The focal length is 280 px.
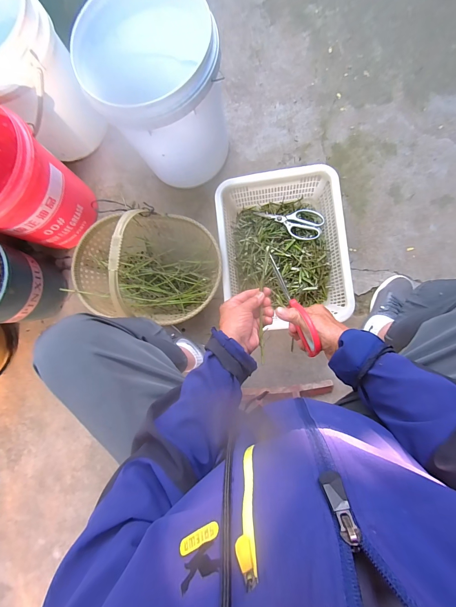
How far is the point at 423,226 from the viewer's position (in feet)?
2.685

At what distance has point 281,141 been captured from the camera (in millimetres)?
900

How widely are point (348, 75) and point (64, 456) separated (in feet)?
4.951

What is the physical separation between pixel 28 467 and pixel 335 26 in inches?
68.11

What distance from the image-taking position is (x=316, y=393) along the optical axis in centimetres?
79.7

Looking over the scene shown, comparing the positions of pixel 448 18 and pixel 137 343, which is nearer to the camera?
pixel 137 343

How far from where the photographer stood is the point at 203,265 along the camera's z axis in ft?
2.748

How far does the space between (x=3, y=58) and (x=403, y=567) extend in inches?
42.02

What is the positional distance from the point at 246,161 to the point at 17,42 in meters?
0.614

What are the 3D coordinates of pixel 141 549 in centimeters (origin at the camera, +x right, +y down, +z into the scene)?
(-6.3, 17.8, 20.6)

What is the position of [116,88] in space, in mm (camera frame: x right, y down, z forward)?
(-290, -558, 735)

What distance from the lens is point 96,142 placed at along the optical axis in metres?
0.965

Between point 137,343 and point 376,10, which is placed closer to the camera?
point 137,343

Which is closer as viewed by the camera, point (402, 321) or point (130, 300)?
point (402, 321)

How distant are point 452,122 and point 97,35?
0.980 metres

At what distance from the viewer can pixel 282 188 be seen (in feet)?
2.753

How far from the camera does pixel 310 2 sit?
931 mm

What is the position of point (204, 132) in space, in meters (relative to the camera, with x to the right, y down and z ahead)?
(-0.060, -0.433, 0.718)

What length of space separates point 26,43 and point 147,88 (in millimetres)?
275

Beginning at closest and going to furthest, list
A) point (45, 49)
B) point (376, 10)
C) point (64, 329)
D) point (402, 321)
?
point (64, 329)
point (402, 321)
point (45, 49)
point (376, 10)

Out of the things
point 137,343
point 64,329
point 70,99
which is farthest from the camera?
point 70,99

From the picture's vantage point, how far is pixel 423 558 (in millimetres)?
149

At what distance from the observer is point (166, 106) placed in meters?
0.571
